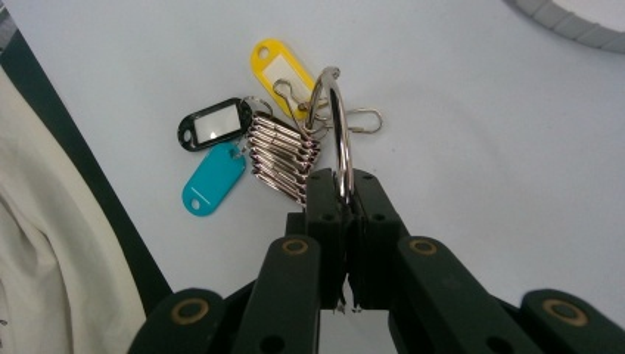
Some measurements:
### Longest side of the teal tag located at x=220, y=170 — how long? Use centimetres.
4.6 centimetres, roughly.

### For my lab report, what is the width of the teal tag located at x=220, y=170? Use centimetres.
That'd be about 2.0 centimetres.

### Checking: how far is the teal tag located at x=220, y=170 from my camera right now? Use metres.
About 0.175 metres.

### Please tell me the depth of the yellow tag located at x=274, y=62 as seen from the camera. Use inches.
That's 6.6 inches.

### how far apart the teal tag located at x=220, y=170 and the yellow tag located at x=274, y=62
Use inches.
Close to 2.5 inches.

